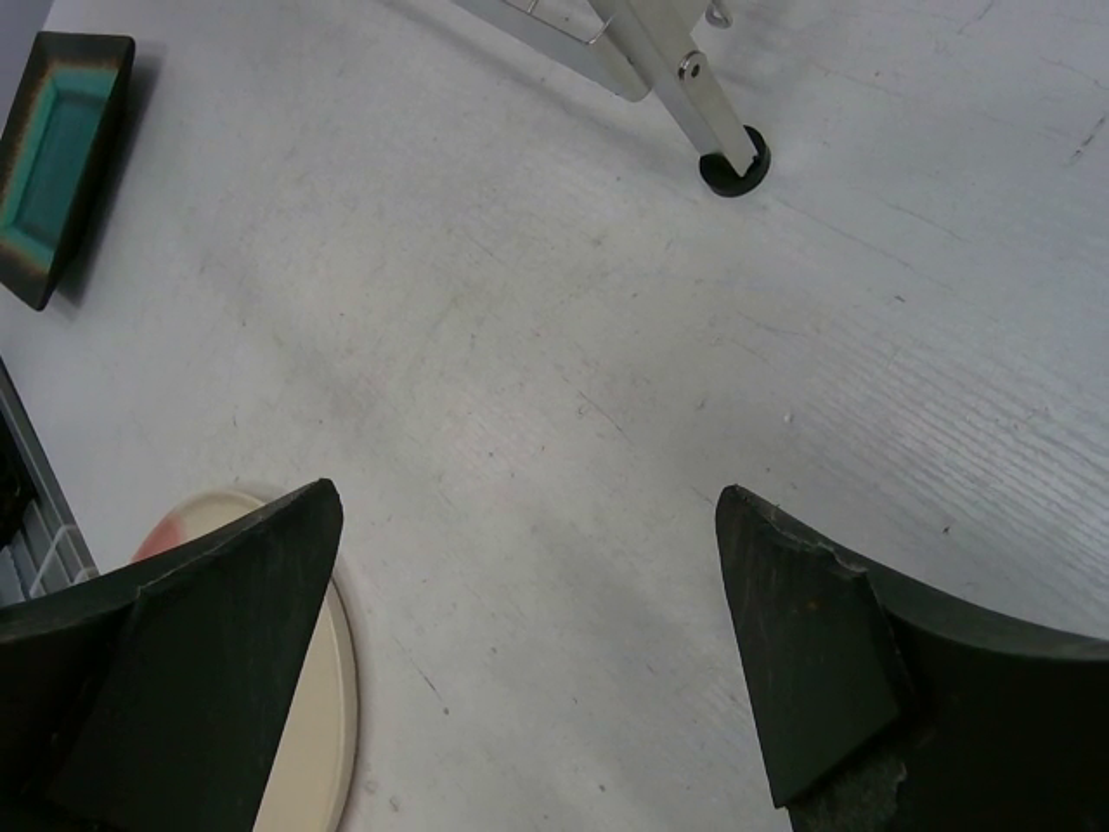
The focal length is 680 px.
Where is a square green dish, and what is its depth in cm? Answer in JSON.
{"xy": [66, 108], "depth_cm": 55.5}
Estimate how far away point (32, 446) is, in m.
0.53
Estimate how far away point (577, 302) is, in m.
0.27
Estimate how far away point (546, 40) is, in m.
0.20
